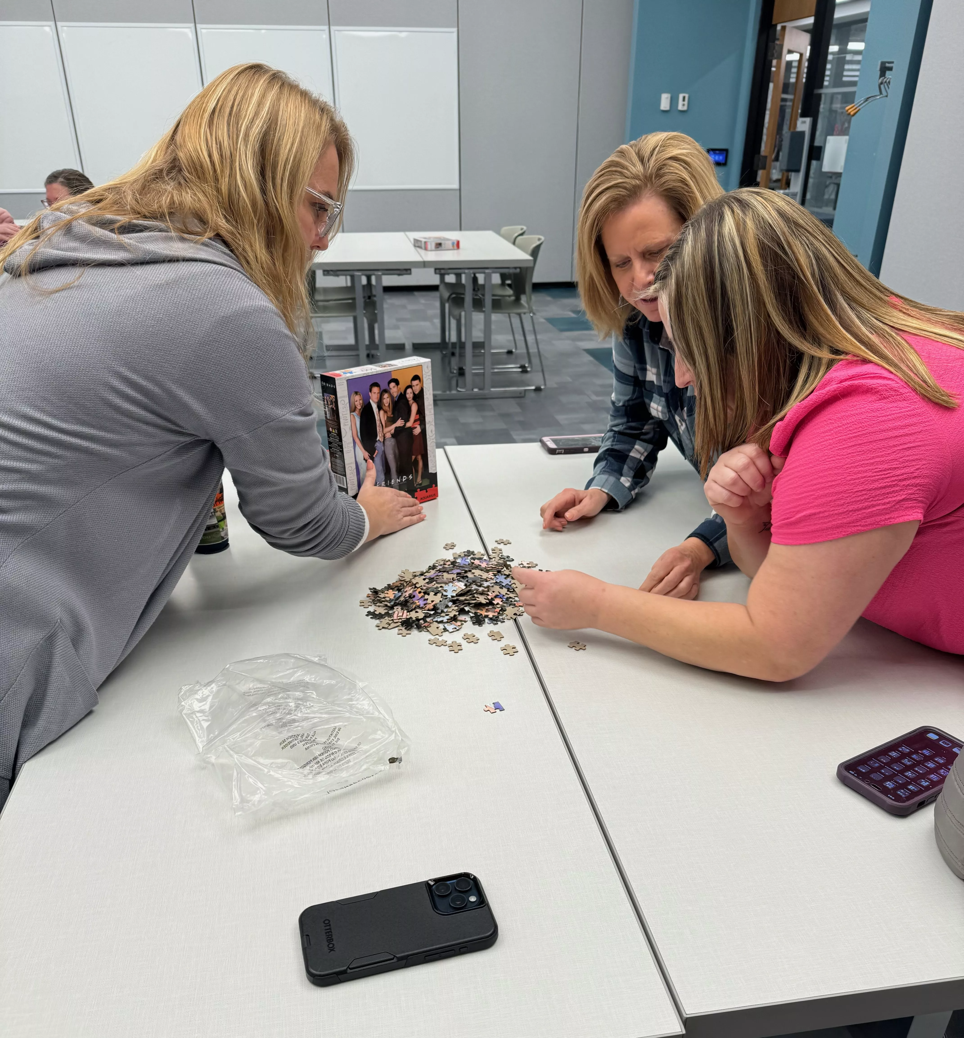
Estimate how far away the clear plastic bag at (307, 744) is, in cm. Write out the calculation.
Edges: (209, 763), (368, 688)
True size ≈ 22.7 cm
Size in pixels = √((368 - 209)² + (763 - 688)²) = 176 px
Focal length ≈ 800 px
Depth = focal length × true size / size in pixels = 800 × 22.7 / 176 = 103.2 cm
